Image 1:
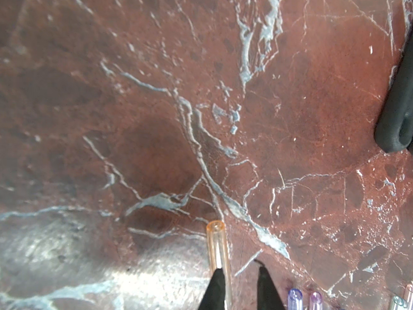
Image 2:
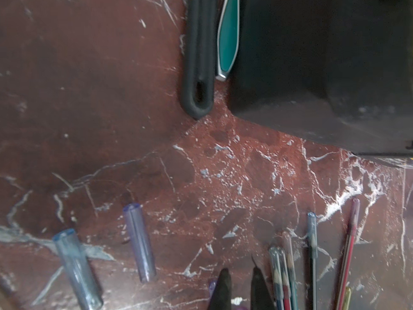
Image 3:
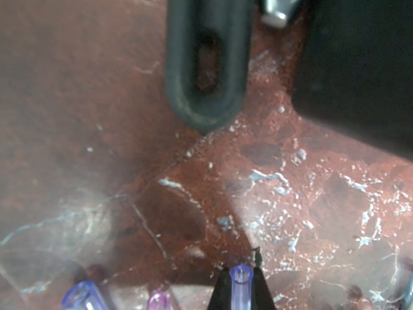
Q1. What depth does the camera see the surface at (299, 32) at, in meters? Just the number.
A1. 0.069

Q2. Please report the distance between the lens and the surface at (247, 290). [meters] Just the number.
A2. 0.095

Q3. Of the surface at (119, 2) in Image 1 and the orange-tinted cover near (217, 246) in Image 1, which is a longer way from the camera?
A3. orange-tinted cover near (217, 246) in Image 1

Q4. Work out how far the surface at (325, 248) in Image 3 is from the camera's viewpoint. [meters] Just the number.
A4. 0.101

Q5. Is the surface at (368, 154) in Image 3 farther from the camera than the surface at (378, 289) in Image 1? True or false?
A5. False

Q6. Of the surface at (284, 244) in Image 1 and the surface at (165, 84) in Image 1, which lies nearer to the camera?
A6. surface at (165, 84) in Image 1

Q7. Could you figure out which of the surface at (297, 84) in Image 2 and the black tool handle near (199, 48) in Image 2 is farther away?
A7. black tool handle near (199, 48) in Image 2

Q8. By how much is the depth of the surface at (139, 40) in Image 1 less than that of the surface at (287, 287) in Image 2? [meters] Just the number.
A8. 0.103

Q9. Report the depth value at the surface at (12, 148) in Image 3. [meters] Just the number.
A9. 0.070

